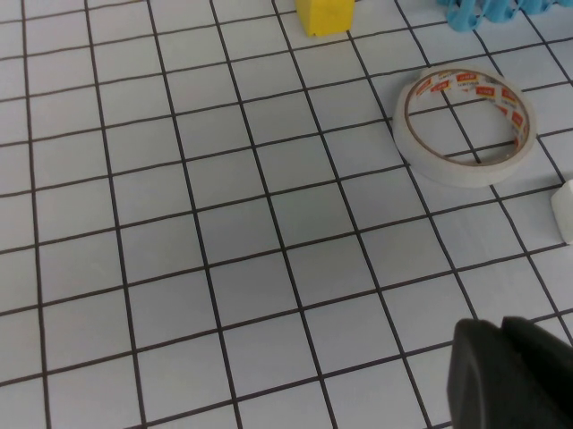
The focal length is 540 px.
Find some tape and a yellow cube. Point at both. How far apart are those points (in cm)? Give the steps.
Tape: pixel (482, 84), depth ≈ 41.2 cm
Yellow cube: pixel (323, 17), depth ≈ 43.9 cm
Offset across the image ≈ 13.2 cm
Depth offset = 43.9 − 41.2 = 2.7 cm
Straight-line distance = √(offset across the image² + depth offset²) = √(13.2² + 2.7²) = 13.5 cm
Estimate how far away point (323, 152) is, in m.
0.396
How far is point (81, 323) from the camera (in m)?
0.328
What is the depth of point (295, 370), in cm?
31.8
